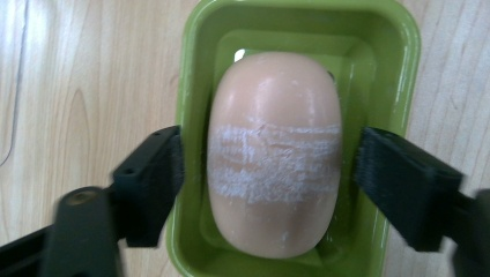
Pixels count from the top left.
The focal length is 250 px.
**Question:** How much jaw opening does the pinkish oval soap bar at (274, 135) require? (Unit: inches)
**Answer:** ~1.8 inches

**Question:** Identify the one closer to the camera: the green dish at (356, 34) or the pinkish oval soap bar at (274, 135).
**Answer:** The pinkish oval soap bar

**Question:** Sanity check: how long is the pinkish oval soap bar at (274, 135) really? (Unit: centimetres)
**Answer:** ~7.5 centimetres

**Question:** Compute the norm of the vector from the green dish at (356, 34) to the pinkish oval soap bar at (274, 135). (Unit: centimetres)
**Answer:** ~6.0 centimetres

